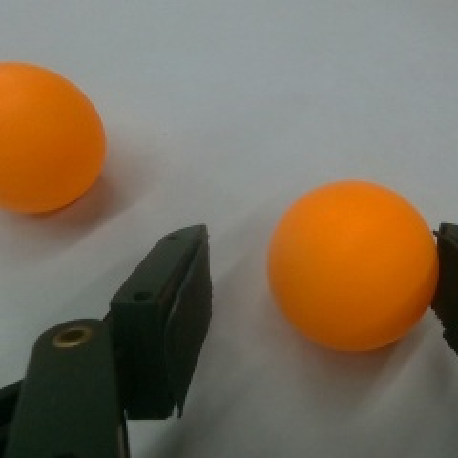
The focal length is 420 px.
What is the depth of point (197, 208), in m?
0.130
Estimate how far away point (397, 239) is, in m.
0.085
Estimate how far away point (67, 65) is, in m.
0.161
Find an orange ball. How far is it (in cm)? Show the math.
Position in the image: (16, 124)
Opposite edges: (18, 63), (18, 210)
Size in pixels = 210 - 63 = 147 px
True size ≈ 3.8 cm
Depth = focal length × true size / size in pixels = 420 × 3.8 / 147 = 10.9 cm
